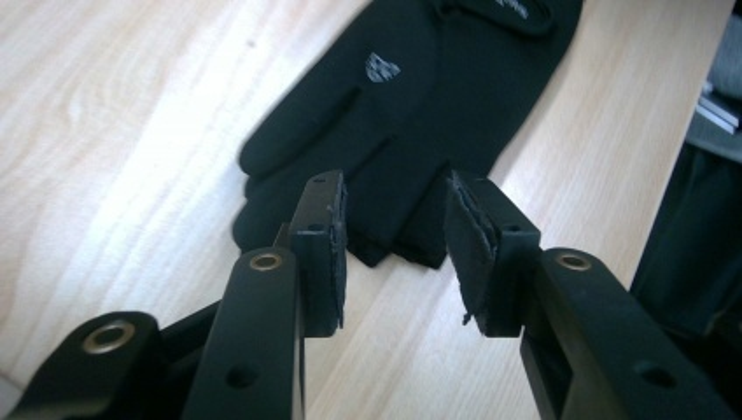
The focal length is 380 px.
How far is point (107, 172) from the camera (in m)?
0.175
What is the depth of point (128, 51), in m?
0.192
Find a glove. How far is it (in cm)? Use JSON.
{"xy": [405, 109], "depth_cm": 18.6}
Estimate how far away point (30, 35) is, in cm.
18.7
